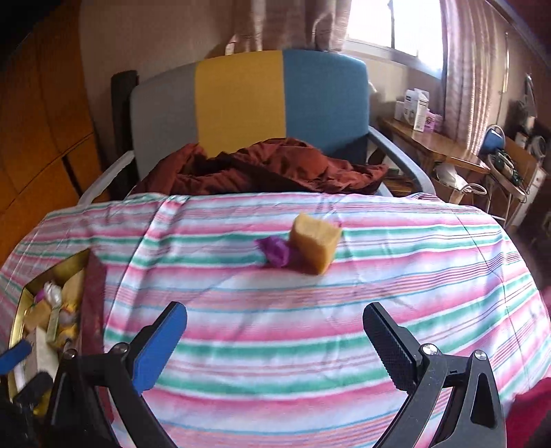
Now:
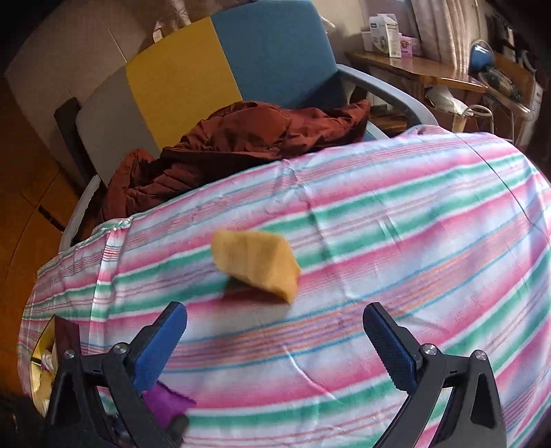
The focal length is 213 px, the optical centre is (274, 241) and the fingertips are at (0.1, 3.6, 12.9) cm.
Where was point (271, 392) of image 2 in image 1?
[306, 331]
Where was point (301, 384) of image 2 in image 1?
[328, 326]
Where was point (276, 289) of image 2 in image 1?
[319, 265]
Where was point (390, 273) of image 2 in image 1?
[385, 273]
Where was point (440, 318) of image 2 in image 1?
[414, 304]
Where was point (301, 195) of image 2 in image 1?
[335, 218]
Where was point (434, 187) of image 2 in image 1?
[420, 233]
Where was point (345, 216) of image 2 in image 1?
[361, 237]
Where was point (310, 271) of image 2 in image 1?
[336, 262]
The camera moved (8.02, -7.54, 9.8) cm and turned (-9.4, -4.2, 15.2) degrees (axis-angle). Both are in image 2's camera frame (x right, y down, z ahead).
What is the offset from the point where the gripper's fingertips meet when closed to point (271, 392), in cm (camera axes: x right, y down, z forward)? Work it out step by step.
Same point in image 1: (306, 331)
Lens distortion: too large to triangulate
Depth by eye ≈ 14.4 cm
Right of the camera ≈ -0.2 cm
Down from the camera ≈ 12.5 cm
Offset = (right, down, depth) − fingertips = (-0.2, 12.5, 14.4) − (0.1, 3.6, 12.9) = (-0.3, 8.9, 1.5) cm
Would the fingertips close on that exact spot? no
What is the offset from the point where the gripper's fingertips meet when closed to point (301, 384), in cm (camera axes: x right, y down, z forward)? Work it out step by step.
Same point in image 1: (328, 326)
Lens distortion: too large to triangulate
Depth by eye ≈ 14.4 cm
Right of the camera ≈ 2.2 cm
Down from the camera ≈ 11.6 cm
Offset = (right, down, depth) − fingertips = (2.2, 11.6, 14.4) − (0.1, 3.6, 12.9) = (2.1, 8.0, 1.5) cm
Would the fingertips close on that exact spot? no
